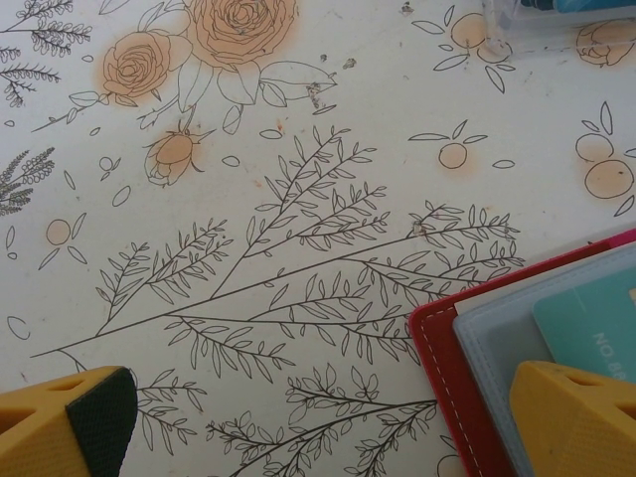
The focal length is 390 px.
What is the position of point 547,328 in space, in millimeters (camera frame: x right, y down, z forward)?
(57, 22, 94)

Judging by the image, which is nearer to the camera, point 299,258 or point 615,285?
point 615,285

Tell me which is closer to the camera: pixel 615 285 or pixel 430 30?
pixel 615 285

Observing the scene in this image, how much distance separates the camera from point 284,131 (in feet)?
0.418

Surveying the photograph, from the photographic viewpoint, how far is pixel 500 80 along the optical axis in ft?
0.392

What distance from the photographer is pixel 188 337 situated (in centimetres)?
12.1

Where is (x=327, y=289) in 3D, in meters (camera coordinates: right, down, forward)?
(0.004, 0.015, 0.117)

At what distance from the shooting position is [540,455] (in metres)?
0.083

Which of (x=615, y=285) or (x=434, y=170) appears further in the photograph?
(x=434, y=170)

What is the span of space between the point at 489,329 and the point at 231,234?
0.079m

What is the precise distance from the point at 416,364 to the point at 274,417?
44mm

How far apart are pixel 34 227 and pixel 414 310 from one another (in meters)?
0.131

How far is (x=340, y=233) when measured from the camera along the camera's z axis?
0.391 ft

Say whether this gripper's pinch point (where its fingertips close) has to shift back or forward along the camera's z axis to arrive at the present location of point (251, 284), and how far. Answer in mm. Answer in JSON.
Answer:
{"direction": "forward", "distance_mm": 27}

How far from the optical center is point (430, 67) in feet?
0.405

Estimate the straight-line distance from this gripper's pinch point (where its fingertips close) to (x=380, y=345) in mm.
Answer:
25

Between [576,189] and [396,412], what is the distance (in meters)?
0.082

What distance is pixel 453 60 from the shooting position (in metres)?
0.123

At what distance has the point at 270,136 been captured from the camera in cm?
12.8

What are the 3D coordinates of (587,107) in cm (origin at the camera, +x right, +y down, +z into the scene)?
(8.1, -3.9, 11.4)

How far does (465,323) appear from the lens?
0.323 feet

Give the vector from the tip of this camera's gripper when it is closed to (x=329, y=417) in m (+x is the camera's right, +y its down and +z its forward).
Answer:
(0.003, 0.016, 0.017)

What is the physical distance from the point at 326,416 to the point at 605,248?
9.0cm

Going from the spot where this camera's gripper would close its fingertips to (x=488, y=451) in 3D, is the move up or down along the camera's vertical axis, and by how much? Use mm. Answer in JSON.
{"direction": "down", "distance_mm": 20}

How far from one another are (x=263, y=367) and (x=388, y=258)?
0.160 feet
